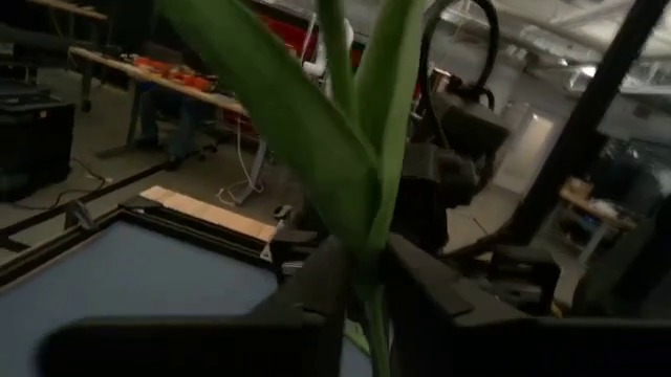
Looking at the point at (586, 235) and the point at (384, 82), what sits nearer the lens is the point at (384, 82).
A string stretched from the point at (384, 82) to the point at (461, 226) would measure 4.35 metres.
The vector from the point at (407, 19) to the point at (606, 25) has a length of 5.50 metres.
The camera sees the point at (461, 226) at a depth of 4.16 metres.
The distance from the camera to the point at (407, 19) is 0.11 metres.
The camera's distance to the point at (608, 209) comes out to 4.49 metres.
Between the point at (212, 117) and the point at (606, 25), the object deeper in the scene is the point at (606, 25).
Measured point to point, the point at (608, 209) and the point at (212, 117) are 5.08 metres apart.
